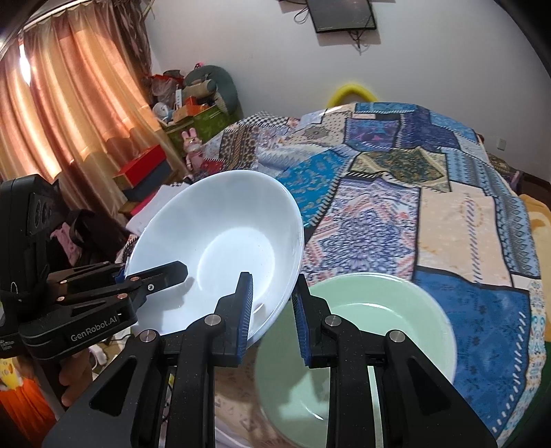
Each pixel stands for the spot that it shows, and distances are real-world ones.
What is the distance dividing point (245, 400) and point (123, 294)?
16.9cm

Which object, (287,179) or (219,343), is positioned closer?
(219,343)

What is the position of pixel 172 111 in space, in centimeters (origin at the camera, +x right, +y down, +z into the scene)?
(-80.2, -97.1, 143.4)

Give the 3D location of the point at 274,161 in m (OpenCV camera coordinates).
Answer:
(0.014, -0.202, 0.616)

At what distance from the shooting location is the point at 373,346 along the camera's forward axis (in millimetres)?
65

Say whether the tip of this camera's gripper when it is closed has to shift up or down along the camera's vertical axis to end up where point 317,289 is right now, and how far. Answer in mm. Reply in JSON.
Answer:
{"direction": "down", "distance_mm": 28}

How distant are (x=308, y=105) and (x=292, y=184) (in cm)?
126.8

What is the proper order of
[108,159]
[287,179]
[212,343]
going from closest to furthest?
[212,343] < [287,179] < [108,159]

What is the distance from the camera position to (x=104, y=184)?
3.805ft

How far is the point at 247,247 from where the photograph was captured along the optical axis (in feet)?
0.540

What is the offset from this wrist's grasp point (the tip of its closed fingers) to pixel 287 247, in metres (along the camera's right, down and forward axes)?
(0.010, -0.025, 0.002)

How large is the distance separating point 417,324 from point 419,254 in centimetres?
10.0

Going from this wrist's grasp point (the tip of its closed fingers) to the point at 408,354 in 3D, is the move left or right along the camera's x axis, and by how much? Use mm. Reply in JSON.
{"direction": "right", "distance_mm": 49}

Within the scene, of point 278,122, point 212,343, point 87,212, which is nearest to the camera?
point 212,343

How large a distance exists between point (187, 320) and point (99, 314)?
0.075 metres

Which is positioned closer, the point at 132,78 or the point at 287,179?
the point at 287,179

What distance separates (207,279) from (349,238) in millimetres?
211

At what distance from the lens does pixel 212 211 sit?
179 millimetres

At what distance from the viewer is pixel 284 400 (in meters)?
0.148

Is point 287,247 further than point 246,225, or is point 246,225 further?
point 246,225

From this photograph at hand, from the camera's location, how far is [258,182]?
0.149m

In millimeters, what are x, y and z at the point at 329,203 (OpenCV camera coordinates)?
(109, -46, 379)

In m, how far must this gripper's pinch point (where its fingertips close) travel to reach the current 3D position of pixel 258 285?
0.018

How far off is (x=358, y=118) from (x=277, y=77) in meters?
1.009

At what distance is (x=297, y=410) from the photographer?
0.140 metres

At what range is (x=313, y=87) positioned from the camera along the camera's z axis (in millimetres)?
1254

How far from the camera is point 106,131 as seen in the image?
1.155 metres
